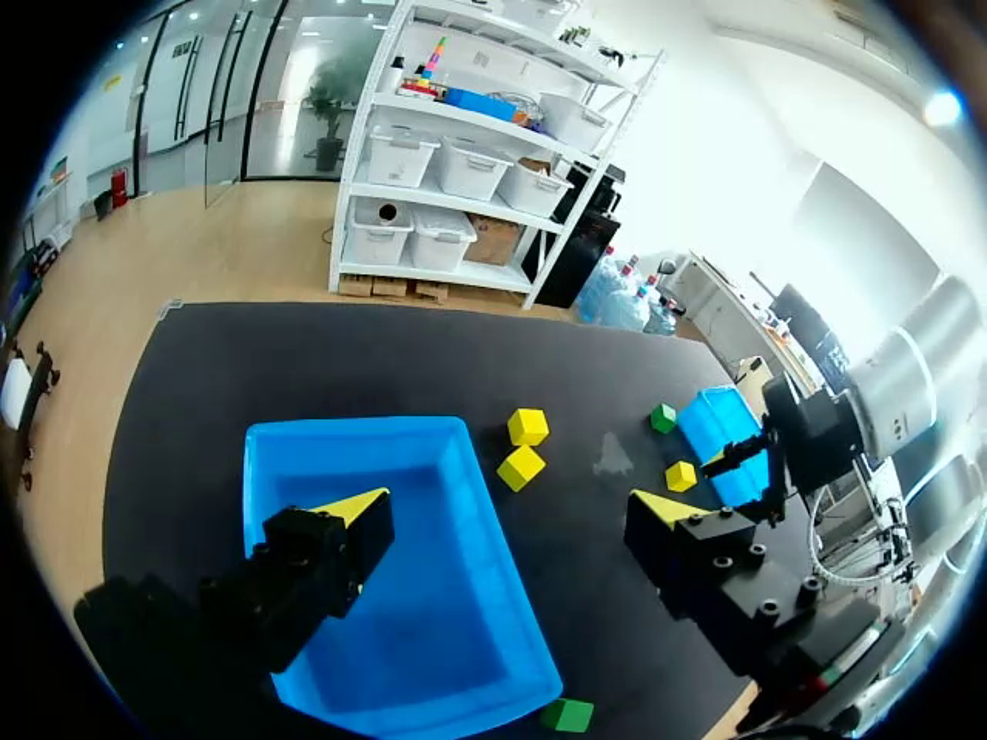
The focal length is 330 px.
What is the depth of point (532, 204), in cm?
141.6
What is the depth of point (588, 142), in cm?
119.9
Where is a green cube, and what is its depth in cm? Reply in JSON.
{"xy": [663, 417], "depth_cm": 44.5}
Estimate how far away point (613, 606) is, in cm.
25.2
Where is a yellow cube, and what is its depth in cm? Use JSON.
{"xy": [522, 463], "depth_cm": 30.0}
